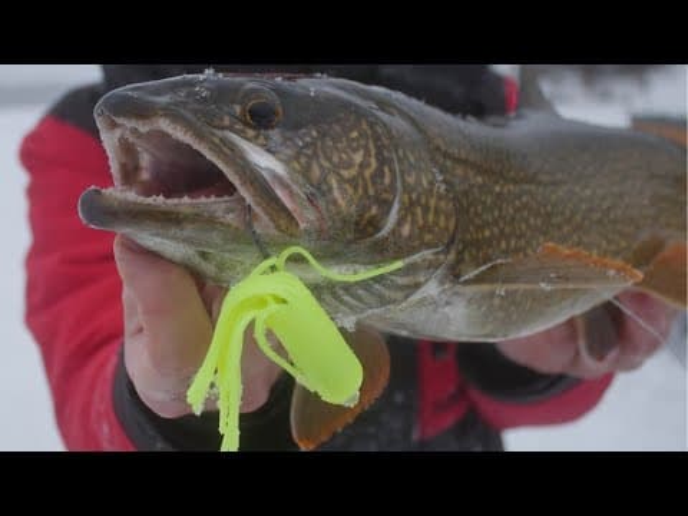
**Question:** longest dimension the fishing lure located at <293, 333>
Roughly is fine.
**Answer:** 110 mm

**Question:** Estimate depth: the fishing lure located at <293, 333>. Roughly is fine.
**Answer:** 489 mm

